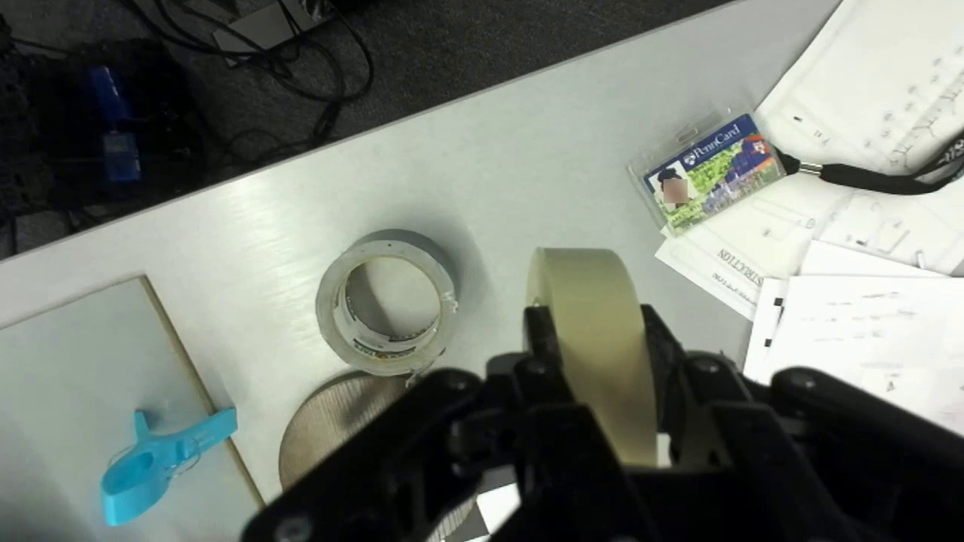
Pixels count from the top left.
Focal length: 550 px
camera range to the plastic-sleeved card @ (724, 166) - 16.2 inches.
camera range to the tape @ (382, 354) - 16.3 inches.
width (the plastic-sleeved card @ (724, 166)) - 2.2 inches.
